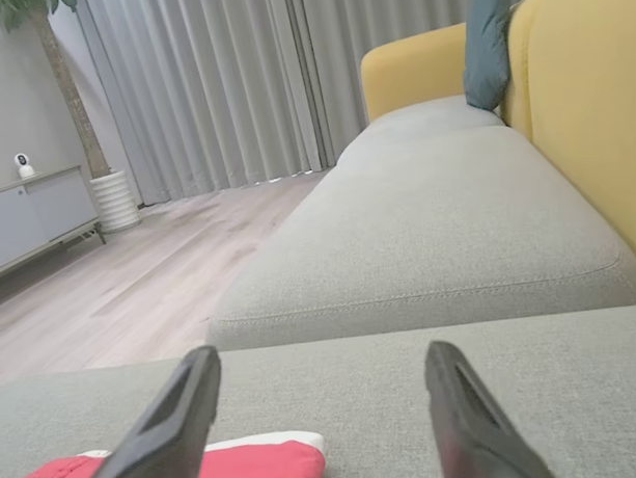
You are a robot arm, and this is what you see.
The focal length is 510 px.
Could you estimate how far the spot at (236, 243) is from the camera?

244 cm.

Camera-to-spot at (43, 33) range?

329 cm.

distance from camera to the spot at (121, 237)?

334 cm.

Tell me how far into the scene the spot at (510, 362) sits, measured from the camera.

34 cm.

